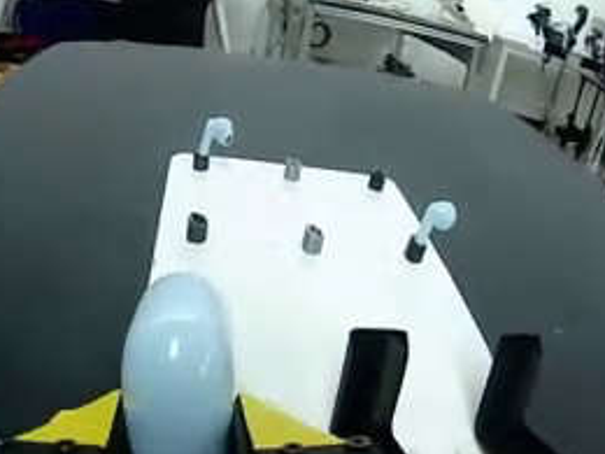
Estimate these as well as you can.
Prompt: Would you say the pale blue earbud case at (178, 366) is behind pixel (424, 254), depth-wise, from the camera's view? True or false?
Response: false

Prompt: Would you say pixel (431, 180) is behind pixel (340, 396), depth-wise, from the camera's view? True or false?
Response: true

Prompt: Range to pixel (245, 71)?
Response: about 57.6 cm

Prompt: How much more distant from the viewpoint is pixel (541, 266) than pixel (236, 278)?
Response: about 9.3 cm

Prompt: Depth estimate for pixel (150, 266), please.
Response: about 23.0 cm

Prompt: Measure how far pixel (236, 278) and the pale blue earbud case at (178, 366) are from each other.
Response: about 13.4 cm

